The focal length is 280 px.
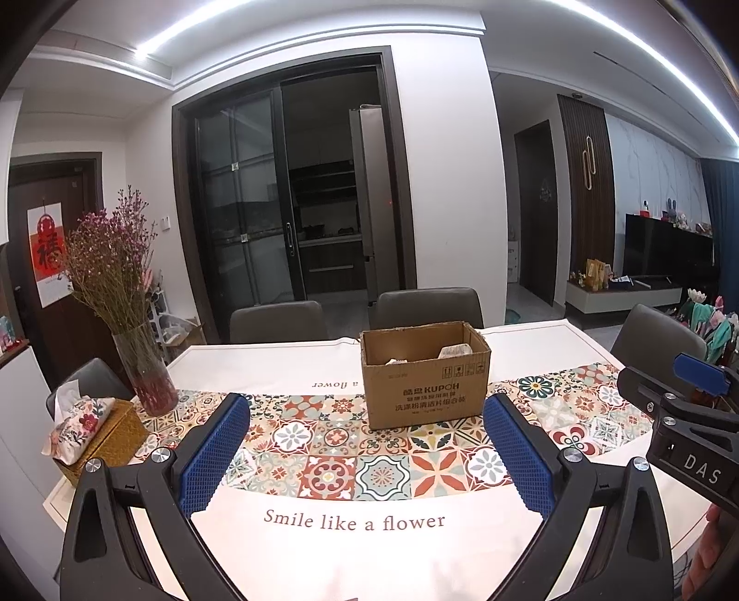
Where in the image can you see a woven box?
[117,434]

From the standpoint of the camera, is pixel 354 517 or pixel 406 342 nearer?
pixel 354 517

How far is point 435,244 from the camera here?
5.243ft

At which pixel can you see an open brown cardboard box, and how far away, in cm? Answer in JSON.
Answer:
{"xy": [425, 389], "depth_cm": 48.7}

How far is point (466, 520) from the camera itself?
312 mm

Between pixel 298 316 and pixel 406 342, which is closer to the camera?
pixel 406 342

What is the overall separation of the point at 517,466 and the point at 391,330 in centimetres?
52.6

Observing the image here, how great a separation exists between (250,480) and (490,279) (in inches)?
65.29

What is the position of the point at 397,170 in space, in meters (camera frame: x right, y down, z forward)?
(0.179, -0.812, 1.457)

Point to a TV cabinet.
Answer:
[625, 301]

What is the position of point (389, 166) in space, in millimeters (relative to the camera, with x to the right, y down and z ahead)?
(141, -908, 1579)

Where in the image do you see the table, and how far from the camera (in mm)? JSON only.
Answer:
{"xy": [351, 555], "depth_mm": 284}

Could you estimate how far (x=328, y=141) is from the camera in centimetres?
319.8

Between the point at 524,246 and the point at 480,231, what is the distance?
2.31 meters

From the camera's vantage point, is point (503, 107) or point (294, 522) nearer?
point (294, 522)

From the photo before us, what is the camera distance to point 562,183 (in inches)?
84.53

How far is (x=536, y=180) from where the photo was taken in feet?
8.85

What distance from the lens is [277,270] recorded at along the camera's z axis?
6.032 ft

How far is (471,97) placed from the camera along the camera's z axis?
48.56 inches

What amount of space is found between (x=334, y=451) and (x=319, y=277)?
335.7 centimetres

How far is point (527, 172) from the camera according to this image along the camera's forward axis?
2.85m
